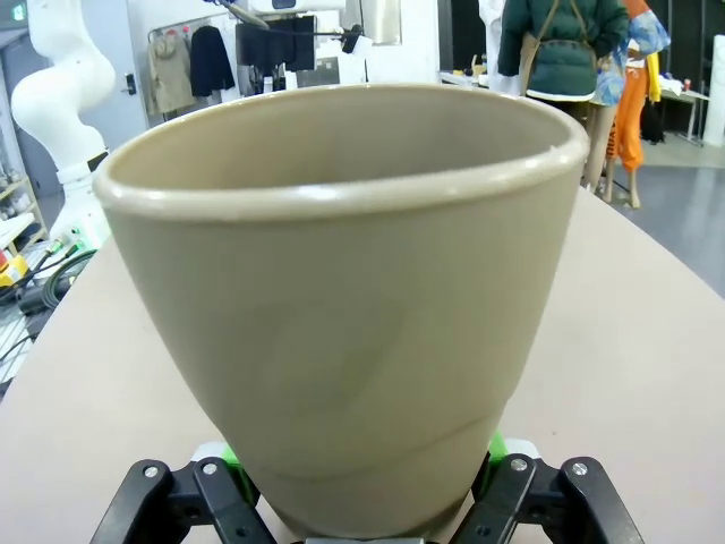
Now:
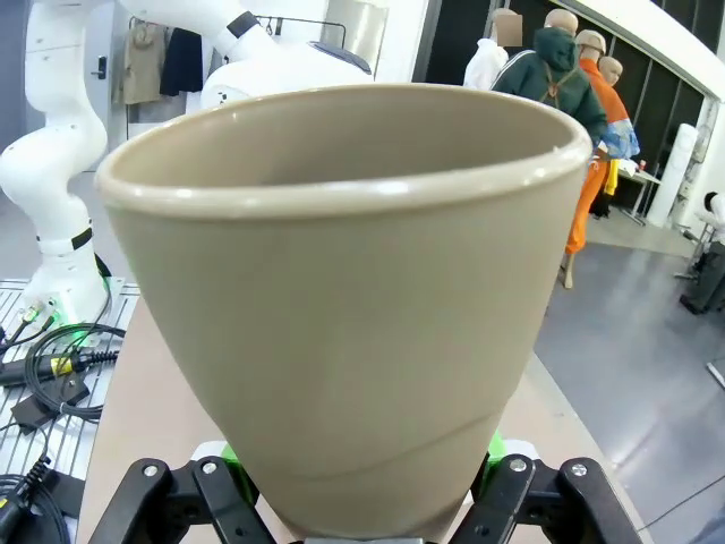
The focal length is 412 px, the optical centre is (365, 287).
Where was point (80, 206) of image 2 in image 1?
[95, 134]
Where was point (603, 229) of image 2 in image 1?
[661, 152]
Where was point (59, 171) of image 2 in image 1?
[67, 96]
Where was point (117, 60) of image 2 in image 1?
[144, 75]
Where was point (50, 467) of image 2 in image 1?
hidden
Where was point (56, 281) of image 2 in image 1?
[76, 208]
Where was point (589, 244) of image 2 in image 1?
[649, 166]
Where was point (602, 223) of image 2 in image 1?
[659, 148]
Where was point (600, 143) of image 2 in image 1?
[630, 41]
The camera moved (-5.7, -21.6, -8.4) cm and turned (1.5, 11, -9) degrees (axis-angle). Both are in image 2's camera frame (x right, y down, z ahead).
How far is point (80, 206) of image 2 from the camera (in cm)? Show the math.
Match in image 1: (95, 134)
Lens distortion: too large to triangulate
Depth ~ 60.6 cm
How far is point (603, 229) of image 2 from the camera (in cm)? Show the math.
Match in image 1: (661, 152)
Lens distortion: too large to triangulate
Depth ~ 402.5 cm
